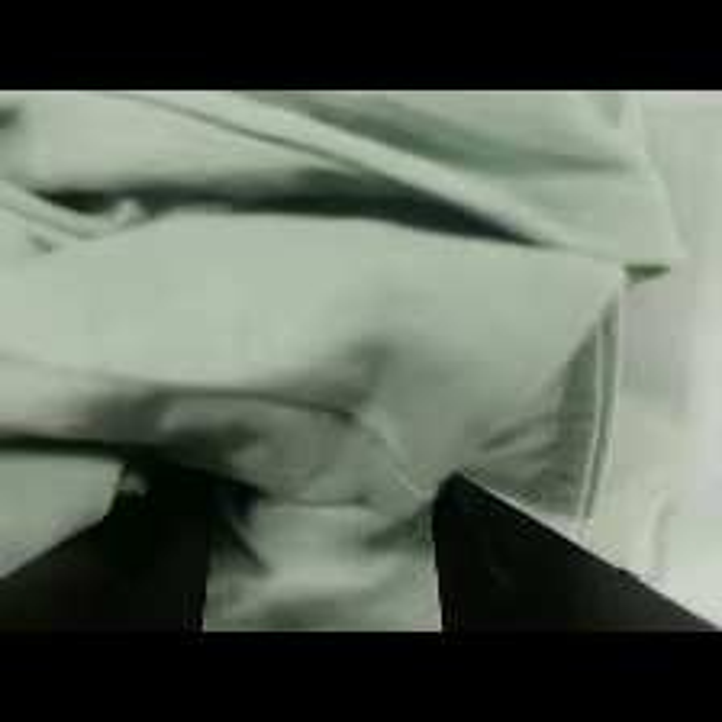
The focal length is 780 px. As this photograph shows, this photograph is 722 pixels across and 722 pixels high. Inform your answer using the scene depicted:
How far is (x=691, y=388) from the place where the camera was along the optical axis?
0.19 metres

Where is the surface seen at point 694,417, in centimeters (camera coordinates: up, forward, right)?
(-1.1, 19.0, 8.8)

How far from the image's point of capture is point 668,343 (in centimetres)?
18.4

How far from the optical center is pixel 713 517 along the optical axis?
199 mm

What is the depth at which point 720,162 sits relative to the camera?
17.6cm

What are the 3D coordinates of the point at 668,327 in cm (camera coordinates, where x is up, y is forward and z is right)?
(1.1, 18.3, 7.9)

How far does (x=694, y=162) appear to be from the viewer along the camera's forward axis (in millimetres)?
175

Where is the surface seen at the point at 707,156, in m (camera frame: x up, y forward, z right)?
(0.049, 0.175, 0.084)

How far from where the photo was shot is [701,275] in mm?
182

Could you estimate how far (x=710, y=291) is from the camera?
18.4cm

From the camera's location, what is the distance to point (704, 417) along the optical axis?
0.626 feet

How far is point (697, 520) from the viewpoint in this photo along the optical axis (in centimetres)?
19.8
